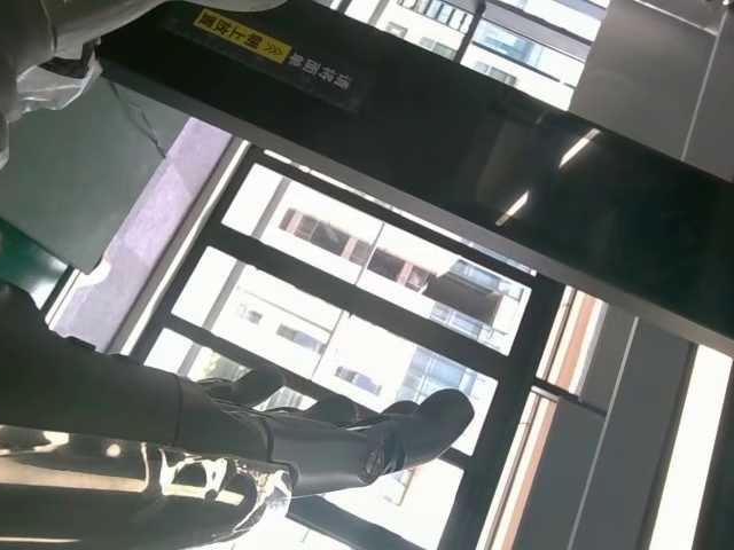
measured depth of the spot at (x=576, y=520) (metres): 1.81
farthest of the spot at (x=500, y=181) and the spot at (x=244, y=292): spot at (x=244, y=292)
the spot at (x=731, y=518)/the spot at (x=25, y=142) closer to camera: spot at (x=25, y=142)
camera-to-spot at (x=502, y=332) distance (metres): 2.25
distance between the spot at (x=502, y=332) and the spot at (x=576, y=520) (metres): 0.79
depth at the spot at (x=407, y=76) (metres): 0.42
